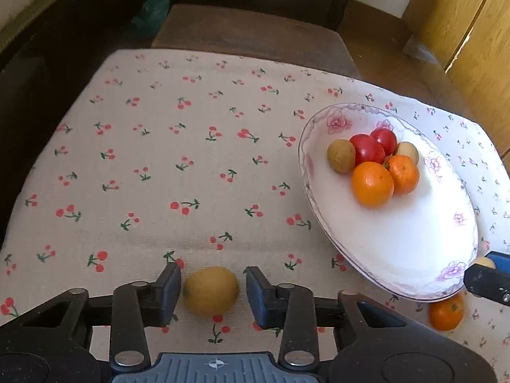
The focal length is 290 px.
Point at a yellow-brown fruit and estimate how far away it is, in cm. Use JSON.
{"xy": [211, 291], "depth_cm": 14.3}
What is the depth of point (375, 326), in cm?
7.6
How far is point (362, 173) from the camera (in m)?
0.197
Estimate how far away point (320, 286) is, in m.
0.180
